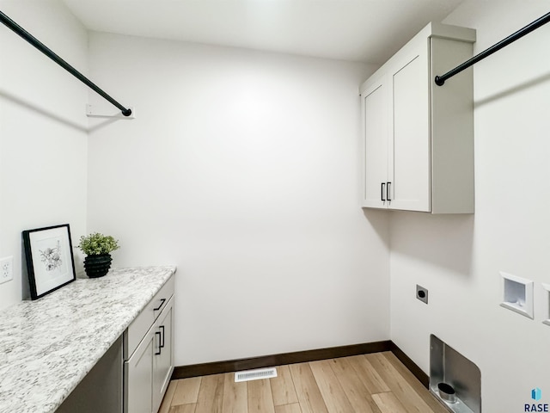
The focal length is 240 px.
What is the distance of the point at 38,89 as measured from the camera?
4.35ft

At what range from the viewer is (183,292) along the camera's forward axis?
6.15ft

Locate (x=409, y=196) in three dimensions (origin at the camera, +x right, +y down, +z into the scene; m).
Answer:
(0.87, -0.06, 1.55)

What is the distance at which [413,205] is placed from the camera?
151 cm

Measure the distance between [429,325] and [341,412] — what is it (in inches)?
34.2

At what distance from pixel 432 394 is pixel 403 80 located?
2.17 m

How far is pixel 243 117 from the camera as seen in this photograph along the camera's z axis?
6.37 ft

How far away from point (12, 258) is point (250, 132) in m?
1.59

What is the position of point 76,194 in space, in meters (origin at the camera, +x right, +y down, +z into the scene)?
(-1.37, -0.09, 1.65)

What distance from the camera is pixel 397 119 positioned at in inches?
64.9

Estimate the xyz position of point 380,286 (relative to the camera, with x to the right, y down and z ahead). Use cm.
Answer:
(96, 72, 218)

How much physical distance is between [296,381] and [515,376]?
1.29 metres

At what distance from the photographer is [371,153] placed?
1951 mm

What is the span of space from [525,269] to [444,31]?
134cm

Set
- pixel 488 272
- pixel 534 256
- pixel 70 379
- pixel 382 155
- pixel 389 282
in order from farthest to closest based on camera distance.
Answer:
pixel 389 282
pixel 382 155
pixel 488 272
pixel 534 256
pixel 70 379

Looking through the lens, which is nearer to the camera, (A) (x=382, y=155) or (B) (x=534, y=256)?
(B) (x=534, y=256)

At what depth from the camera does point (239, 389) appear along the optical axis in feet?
5.69

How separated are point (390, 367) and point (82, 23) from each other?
11.5 ft

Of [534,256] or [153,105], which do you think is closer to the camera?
[534,256]

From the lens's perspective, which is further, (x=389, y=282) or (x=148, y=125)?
(x=389, y=282)

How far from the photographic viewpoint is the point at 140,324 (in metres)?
1.21

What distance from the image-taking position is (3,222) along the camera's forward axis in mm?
1135

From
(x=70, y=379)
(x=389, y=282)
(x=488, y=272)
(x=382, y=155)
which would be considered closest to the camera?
(x=70, y=379)
